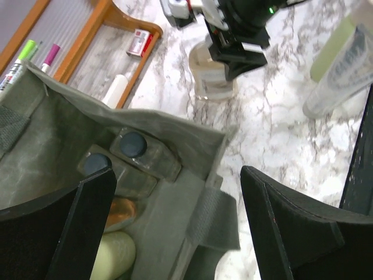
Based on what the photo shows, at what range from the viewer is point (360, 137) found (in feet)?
1.453

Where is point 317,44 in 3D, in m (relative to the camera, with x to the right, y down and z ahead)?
(0.292, -0.222, 0.510)

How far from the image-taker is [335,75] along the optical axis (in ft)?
1.162

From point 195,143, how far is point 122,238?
25.7cm

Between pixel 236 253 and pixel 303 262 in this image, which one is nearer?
pixel 303 262

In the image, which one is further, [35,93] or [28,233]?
[35,93]

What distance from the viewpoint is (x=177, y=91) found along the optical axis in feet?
1.714

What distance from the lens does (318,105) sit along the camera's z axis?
0.417 meters

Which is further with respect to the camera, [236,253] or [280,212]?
[236,253]

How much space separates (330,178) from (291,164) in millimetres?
73

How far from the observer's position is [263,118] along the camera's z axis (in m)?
0.479

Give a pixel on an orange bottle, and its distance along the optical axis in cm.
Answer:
[118,212], 37.1 cm

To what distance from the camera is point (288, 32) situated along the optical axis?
0.528 m

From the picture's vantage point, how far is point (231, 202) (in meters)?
0.170

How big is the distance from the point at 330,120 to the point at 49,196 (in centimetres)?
50.7

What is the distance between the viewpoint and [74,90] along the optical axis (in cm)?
22.1

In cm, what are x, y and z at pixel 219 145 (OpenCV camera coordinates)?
(2.5, 0.2, 18.8)

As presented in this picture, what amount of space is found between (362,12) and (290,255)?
39.4cm
